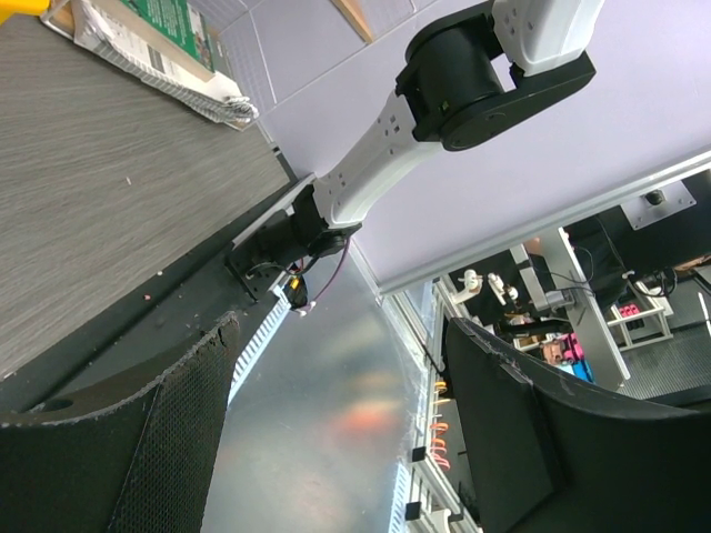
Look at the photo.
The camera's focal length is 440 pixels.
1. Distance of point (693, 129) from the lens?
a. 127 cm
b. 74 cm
b. 74 cm
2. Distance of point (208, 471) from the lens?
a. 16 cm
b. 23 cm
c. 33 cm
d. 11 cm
d. 11 cm
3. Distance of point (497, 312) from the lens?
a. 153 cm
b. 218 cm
a. 153 cm
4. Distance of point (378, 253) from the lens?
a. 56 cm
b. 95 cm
b. 95 cm
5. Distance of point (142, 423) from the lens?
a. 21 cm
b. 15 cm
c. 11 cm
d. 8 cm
d. 8 cm
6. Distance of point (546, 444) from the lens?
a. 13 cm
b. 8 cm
b. 8 cm
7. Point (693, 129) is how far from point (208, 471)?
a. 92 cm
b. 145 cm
a. 92 cm
